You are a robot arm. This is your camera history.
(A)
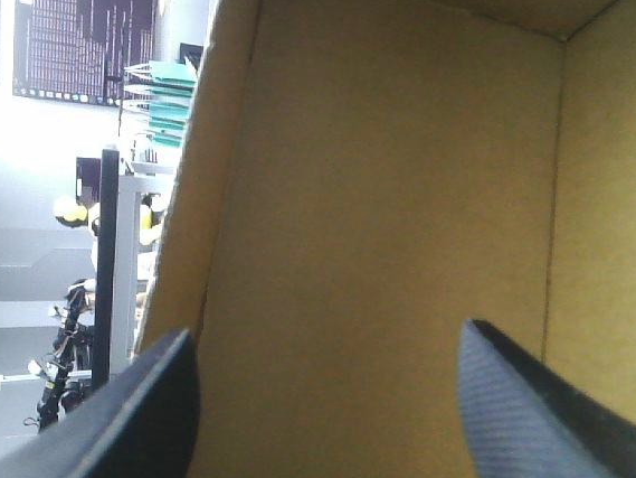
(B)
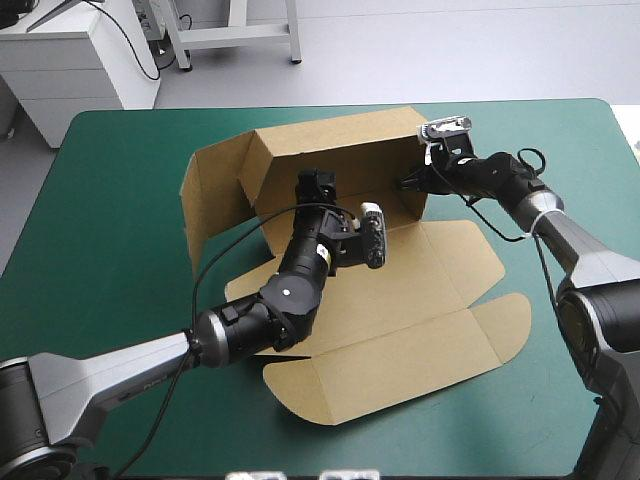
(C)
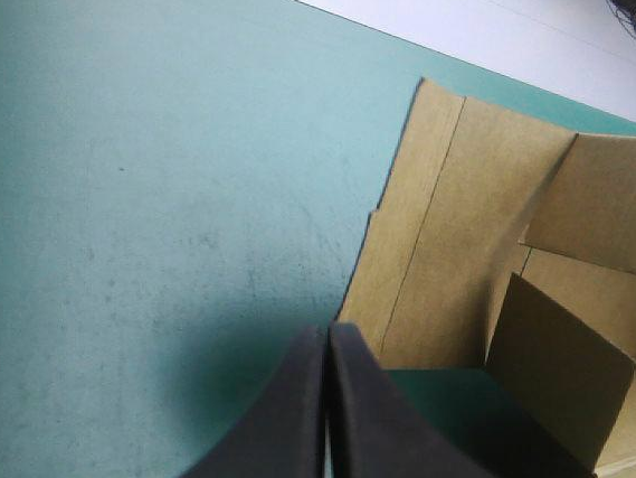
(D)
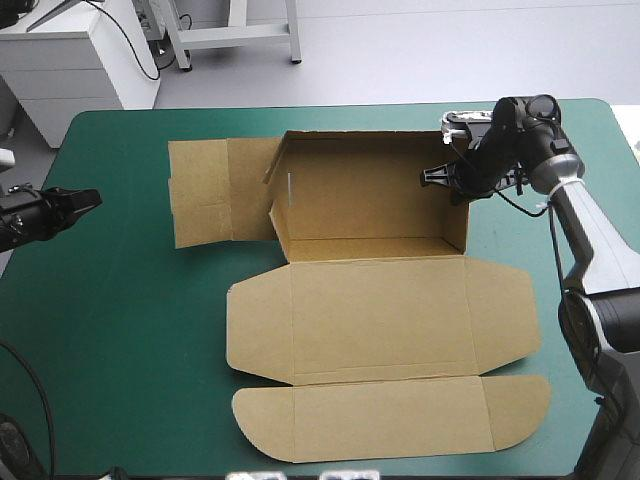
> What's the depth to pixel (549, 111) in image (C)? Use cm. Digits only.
73.1
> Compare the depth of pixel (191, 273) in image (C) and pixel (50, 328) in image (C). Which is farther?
pixel (191, 273) in image (C)
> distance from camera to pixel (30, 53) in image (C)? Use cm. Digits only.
37.6
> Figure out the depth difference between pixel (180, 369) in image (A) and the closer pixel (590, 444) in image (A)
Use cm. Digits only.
3.4
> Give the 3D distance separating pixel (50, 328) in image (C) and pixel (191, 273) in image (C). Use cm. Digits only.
8.9
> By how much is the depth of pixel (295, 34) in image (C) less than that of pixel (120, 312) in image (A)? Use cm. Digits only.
127.0
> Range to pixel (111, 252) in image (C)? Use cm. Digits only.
34.4
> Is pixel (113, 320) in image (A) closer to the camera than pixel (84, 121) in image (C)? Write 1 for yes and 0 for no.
0
